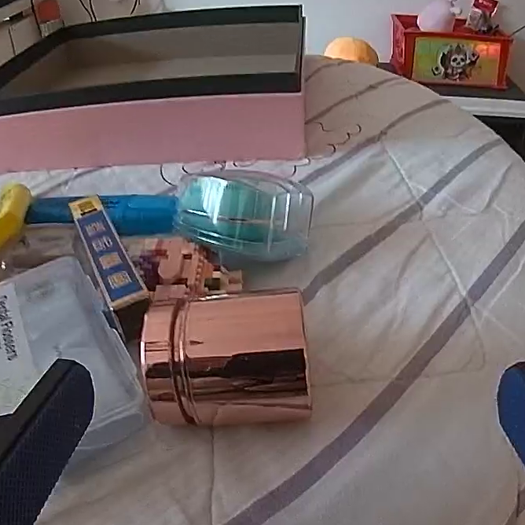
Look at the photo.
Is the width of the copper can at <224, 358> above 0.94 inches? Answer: Yes.
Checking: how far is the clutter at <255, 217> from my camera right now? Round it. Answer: 9 inches.
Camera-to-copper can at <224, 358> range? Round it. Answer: 6 inches.
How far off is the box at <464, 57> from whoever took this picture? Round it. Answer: 49 inches.
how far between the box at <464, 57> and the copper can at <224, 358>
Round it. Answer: 52 inches.
